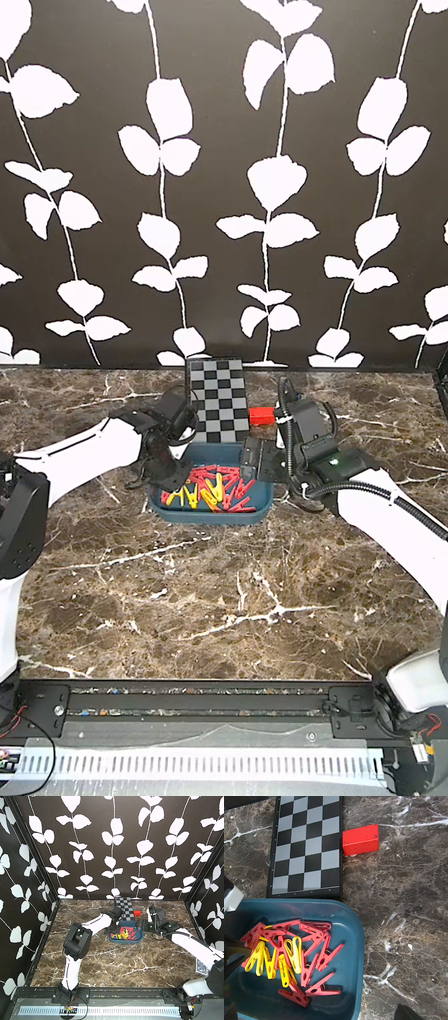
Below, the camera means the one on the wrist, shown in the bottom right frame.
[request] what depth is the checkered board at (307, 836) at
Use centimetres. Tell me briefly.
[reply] About 30.3cm from the camera.
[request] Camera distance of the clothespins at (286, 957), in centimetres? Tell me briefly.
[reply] About 28.2cm from the camera.
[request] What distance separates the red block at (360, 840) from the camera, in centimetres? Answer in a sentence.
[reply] I'd say 26.6cm.
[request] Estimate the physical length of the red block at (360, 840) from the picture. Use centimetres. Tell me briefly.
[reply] 5.8cm end to end.
